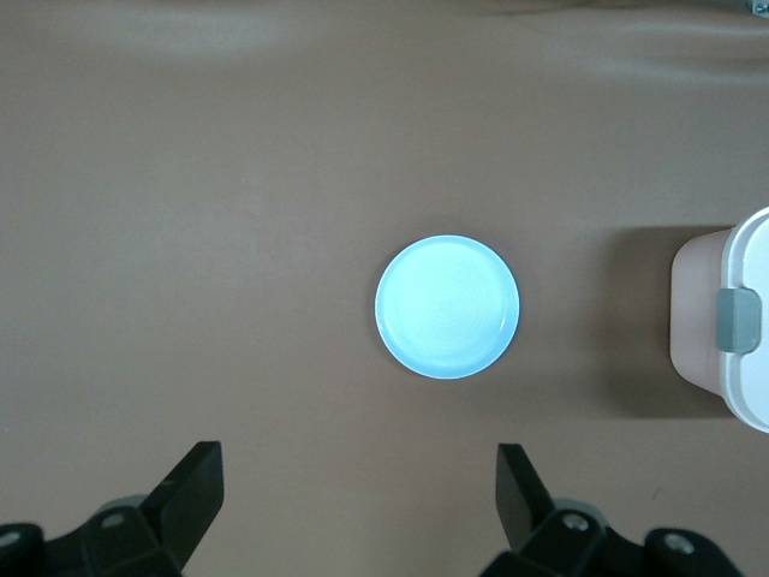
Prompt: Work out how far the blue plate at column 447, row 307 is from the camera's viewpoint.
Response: approximately 0.614 m

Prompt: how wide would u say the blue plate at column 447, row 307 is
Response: approximately 0.187 m

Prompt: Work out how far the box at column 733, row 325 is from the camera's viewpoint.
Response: approximately 0.464 m

